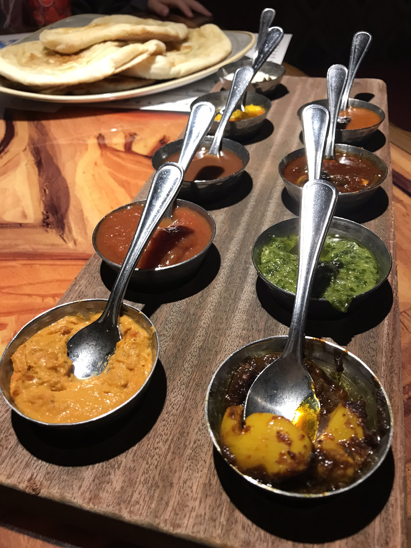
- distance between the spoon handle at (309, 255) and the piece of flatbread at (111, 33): 38.0 centimetres
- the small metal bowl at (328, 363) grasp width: 8.0 centimetres
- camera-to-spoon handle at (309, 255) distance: 25.2 centimetres
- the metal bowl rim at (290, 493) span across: 7.0 centimetres
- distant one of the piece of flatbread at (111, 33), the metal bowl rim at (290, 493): The piece of flatbread
